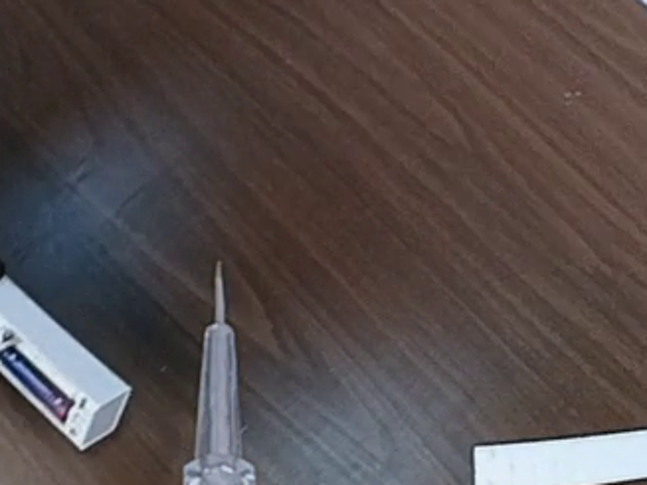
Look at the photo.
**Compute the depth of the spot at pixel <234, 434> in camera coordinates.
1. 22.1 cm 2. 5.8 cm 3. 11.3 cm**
3

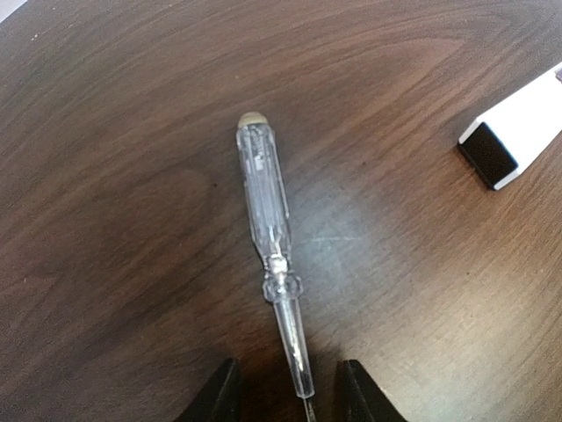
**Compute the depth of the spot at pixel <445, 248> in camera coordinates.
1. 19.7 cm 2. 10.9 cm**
2

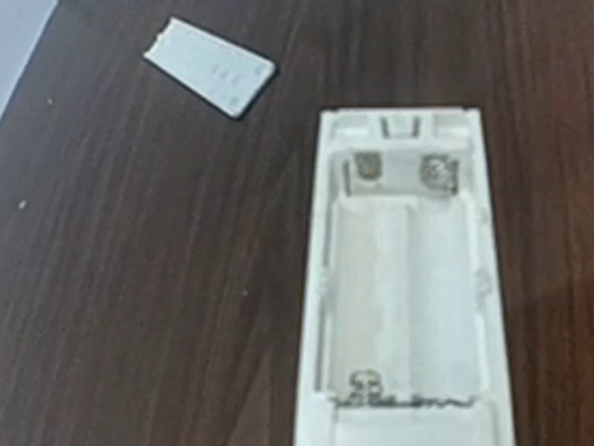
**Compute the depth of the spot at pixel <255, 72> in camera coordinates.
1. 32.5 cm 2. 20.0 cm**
1

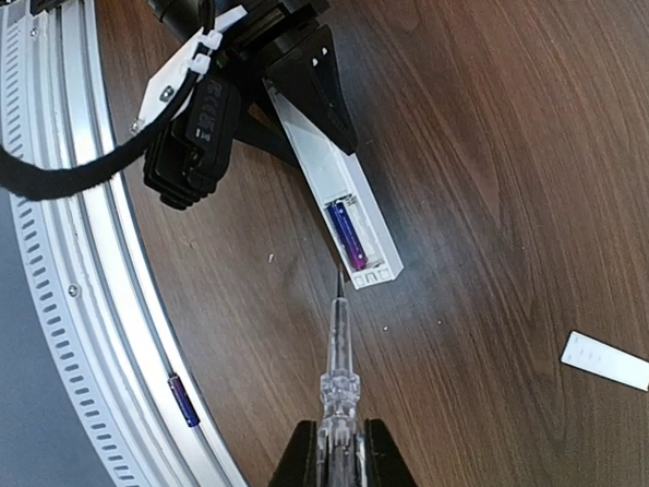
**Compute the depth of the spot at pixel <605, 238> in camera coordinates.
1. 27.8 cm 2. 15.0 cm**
1

